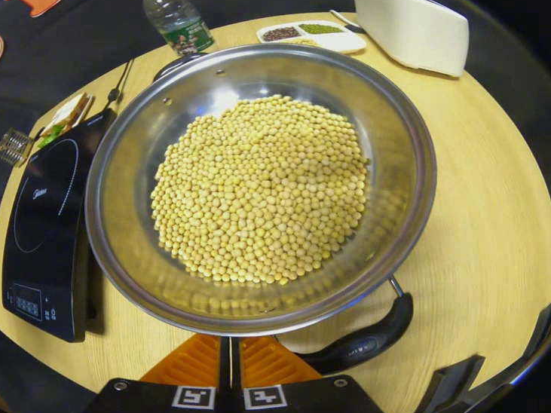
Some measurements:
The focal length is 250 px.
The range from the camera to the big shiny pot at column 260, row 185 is 189 millimetres.
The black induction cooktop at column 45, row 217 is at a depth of 193 millimetres.
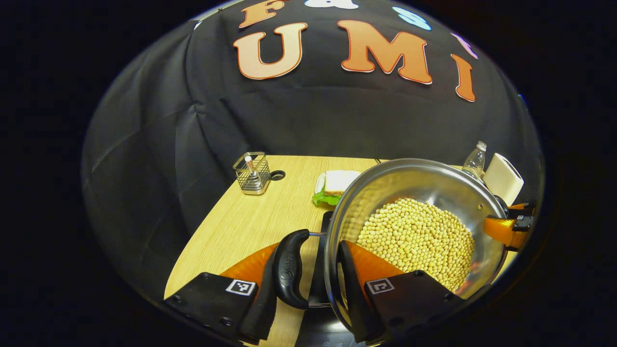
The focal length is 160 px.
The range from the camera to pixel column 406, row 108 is 409 millimetres.
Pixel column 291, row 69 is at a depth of 414 millimetres.
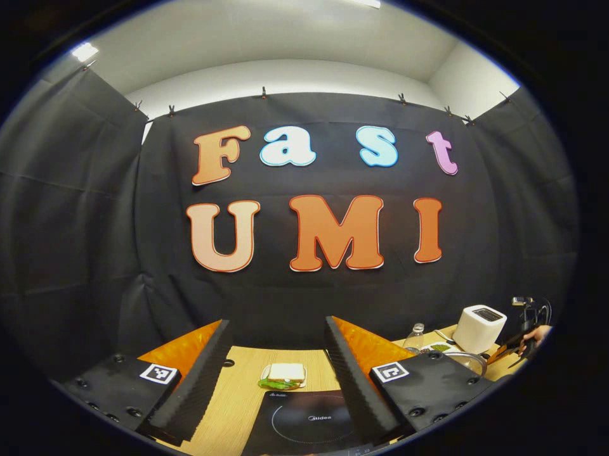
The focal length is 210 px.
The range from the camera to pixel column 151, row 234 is 718 millimetres.
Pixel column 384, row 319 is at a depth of 645 millimetres.
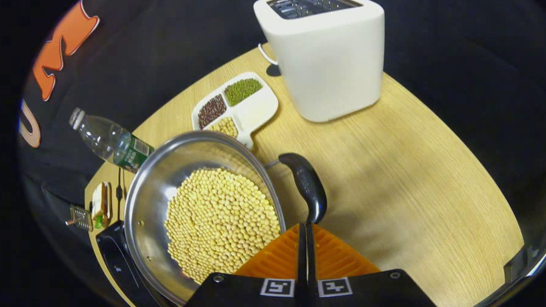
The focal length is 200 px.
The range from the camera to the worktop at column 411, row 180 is 168 millimetres.
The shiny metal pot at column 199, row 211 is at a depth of 246 millimetres.
